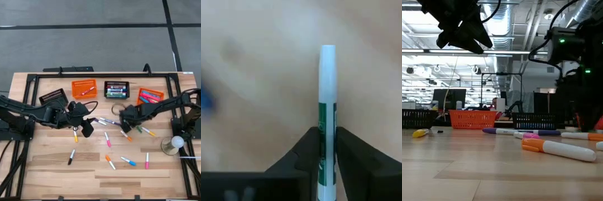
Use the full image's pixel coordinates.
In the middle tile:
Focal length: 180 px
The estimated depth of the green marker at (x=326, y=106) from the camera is 10.2 cm.
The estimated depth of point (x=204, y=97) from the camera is 11.0 cm.
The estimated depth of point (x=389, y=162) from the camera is 6.3 cm.
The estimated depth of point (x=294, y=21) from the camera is 10.6 cm.
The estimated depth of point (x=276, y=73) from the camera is 11.0 cm.
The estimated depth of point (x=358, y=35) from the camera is 10.7 cm.
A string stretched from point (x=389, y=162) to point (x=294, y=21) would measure 8.8 cm.
